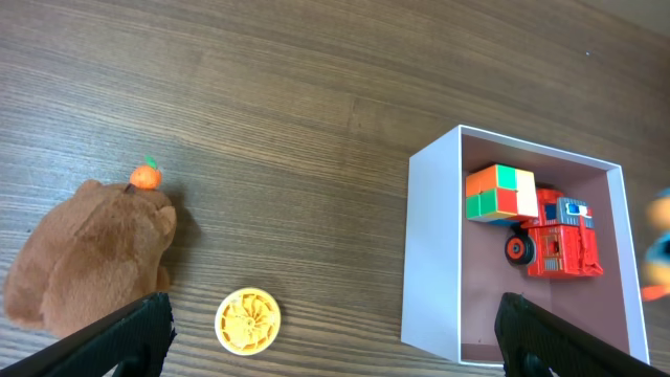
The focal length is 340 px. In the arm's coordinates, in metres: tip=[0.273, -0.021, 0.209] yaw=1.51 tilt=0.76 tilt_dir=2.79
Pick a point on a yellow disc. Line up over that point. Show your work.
Yellow disc: pixel (247, 319)
Going straight down, the gripper lands at: (267, 290)
Gap right in the picture ~ -0.016 m
Gap up in the picture ~ -0.022 m
Picture right, in the arm's axes = (cos(yaw), sin(yaw)) = (cos(1.51), sin(1.51)) = (0.061, 0.998)
Picture up, in the arm's axes = (-sin(yaw), cos(yaw)) = (-0.998, 0.061)
Move = gap right * picture right + gap up * picture up = -0.016 * (0.061, 0.998) + (-0.022) * (-0.998, 0.061) = (0.021, -0.017) m
New position = tip + move = (0.273, -0.021) + (0.021, -0.017) = (0.294, -0.038) m
Distance to move = sqrt(0.021**2 + (-0.017)**2) = 0.027 m
Already lined up (within 0.02 m)? 0.027 >= 0.02, so no
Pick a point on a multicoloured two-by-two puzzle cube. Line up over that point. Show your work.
Multicoloured two-by-two puzzle cube: pixel (500, 195)
Going straight down, the gripper lands at: (267, 290)
Gap right in the picture ~ 0.218 m
Gap up in the picture ~ 0.092 m
Picture right, in the arm's axes = (cos(yaw), sin(yaw)) = (cos(1.51), sin(1.51)) = (0.061, 0.998)
Picture up, in the arm's axes = (-sin(yaw), cos(yaw)) = (-0.998, 0.061)
Move = gap right * picture right + gap up * picture up = 0.218 * (0.061, 0.998) + 0.092 * (-0.998, 0.061) = (-0.079, 0.223) m
New position = tip + move = (0.273, -0.021) + (-0.079, 0.223) = (0.194, 0.202) m
Distance to move = sqrt((-0.079)**2 + 0.223**2) = 0.237 m
Already lined up (within 0.02 m)? 0.237 >= 0.02, so no
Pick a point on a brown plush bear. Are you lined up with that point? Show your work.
Brown plush bear: pixel (85, 270)
Going straight down, the gripper lands at: (267, 290)
Gap right in the picture ~ -0.114 m
Gap up in the picture ~ 0.012 m
Picture right, in the arm's axes = (cos(yaw), sin(yaw)) = (cos(1.51), sin(1.51)) = (0.061, 0.998)
Picture up, in the arm's axes = (-sin(yaw), cos(yaw)) = (-0.998, 0.061)
Move = gap right * picture right + gap up * picture up = -0.114 * (0.061, 0.998) + 0.012 * (-0.998, 0.061) = (-0.019, -0.113) m
New position = tip + move = (0.273, -0.021) + (-0.019, -0.113) = (0.254, -0.134) m
Distance to move = sqrt((-0.019)**2 + (-0.113)**2) = 0.115 m
Lined up (within 0.02 m)? 0.115 >= 0.02, so no
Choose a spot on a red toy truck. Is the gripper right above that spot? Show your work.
Red toy truck: pixel (552, 245)
Going straight down, the gripper lands at: (267, 290)
Gap right in the picture ~ 0.272 m
Gap up in the picture ~ 0.045 m
Picture right, in the arm's axes = (cos(yaw), sin(yaw)) = (cos(1.51), sin(1.51)) = (0.061, 0.998)
Picture up, in the arm's axes = (-sin(yaw), cos(yaw)) = (-0.998, 0.061)
Move = gap right * picture right + gap up * picture up = 0.272 * (0.061, 0.998) + 0.045 * (-0.998, 0.061) = (-0.028, 0.274) m
New position = tip + move = (0.273, -0.021) + (-0.028, 0.274) = (0.245, 0.253) m
Distance to move = sqrt((-0.028)**2 + 0.274**2) = 0.275 m
Lined up (within 0.02 m)? 0.275 >= 0.02, so no
